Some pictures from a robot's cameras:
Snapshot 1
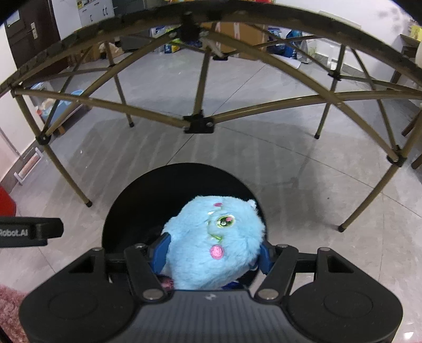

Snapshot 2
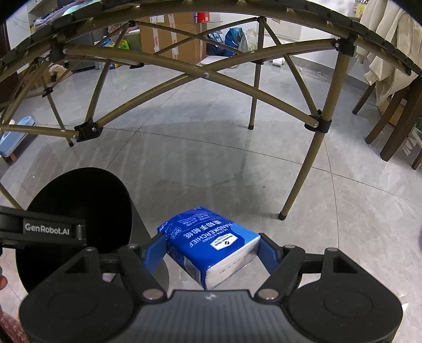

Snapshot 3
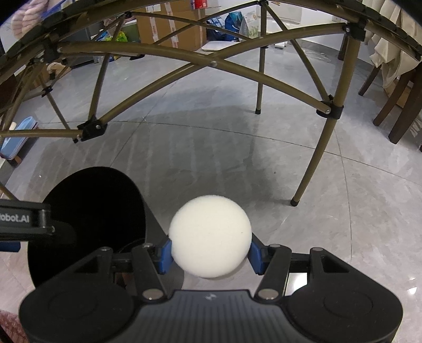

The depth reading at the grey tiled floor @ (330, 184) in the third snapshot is 0.544 metres.
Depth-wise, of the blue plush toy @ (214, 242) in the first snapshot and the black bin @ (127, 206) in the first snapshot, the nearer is the blue plush toy.
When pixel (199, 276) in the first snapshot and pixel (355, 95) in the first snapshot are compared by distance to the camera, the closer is pixel (199, 276) in the first snapshot.
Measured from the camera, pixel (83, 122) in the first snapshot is 0.893 metres away.
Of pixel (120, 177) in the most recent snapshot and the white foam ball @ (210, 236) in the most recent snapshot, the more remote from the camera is pixel (120, 177) in the most recent snapshot.
